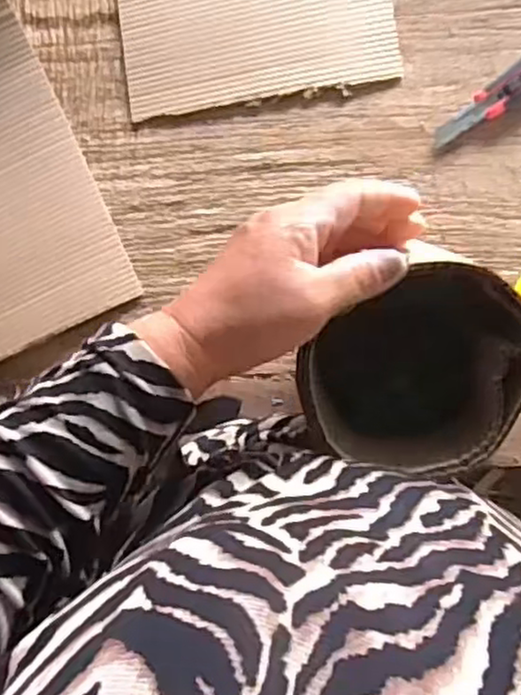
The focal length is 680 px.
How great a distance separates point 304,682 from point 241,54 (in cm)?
67.1

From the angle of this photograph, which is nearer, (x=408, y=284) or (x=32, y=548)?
(x=32, y=548)

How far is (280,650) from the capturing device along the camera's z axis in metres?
0.178

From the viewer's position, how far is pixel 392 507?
290 millimetres

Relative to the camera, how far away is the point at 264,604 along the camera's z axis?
0.188 meters

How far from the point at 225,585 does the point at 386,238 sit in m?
0.236

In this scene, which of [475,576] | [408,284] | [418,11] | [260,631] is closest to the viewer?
[260,631]

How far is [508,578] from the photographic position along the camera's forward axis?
0.252m

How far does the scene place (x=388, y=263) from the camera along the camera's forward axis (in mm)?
333

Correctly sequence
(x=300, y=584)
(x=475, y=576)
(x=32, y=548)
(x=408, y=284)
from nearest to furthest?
(x=300, y=584) → (x=475, y=576) → (x=32, y=548) → (x=408, y=284)

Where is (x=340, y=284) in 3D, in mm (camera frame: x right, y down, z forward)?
(37, -30, 323)

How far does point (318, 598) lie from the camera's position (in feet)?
0.649

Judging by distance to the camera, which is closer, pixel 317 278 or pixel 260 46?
pixel 317 278

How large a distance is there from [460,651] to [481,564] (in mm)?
57

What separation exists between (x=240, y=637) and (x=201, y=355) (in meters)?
0.154

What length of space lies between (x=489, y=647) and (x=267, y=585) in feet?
0.238

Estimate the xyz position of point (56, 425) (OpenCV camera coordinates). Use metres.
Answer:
(-0.092, 0.035, 0.301)

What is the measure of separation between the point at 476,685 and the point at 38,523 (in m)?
0.187

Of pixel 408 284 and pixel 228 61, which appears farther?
pixel 228 61

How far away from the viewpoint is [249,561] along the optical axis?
0.208 meters

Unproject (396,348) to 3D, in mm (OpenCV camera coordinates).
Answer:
(81, 1, 411)

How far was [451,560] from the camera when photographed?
257 mm

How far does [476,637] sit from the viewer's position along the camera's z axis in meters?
0.214
